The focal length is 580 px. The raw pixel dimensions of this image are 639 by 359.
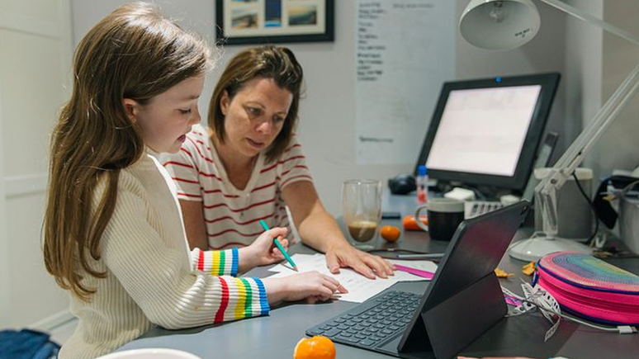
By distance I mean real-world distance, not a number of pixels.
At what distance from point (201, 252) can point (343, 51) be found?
1445 millimetres

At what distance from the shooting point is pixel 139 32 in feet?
3.15

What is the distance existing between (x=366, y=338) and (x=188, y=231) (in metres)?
0.88

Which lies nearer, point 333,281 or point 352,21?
point 333,281

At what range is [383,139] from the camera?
244cm

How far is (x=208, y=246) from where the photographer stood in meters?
1.64

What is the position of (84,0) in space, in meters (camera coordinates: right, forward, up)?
(-1.09, 2.70, 0.83)

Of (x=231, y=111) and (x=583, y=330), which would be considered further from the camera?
(x=231, y=111)

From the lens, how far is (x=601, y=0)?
1540 mm

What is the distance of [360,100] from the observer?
244 cm

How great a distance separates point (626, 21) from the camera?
150 centimetres

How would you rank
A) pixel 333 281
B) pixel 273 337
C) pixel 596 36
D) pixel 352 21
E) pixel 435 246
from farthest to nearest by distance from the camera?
1. pixel 352 21
2. pixel 596 36
3. pixel 435 246
4. pixel 333 281
5. pixel 273 337

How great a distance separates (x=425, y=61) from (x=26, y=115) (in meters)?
1.82

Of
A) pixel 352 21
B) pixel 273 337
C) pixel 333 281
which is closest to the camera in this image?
pixel 273 337

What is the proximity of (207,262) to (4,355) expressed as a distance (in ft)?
3.00

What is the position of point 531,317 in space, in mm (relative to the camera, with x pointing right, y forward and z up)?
(315, 863, -205)

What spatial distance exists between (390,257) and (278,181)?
0.52 m

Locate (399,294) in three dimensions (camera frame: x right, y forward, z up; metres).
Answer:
(0.13, 0.97, -0.19)

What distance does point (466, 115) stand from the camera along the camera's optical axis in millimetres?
2189

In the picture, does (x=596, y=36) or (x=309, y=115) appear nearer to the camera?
(x=596, y=36)

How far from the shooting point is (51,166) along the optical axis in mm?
977

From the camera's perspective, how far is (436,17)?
2359 mm

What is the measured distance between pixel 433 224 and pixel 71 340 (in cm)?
87
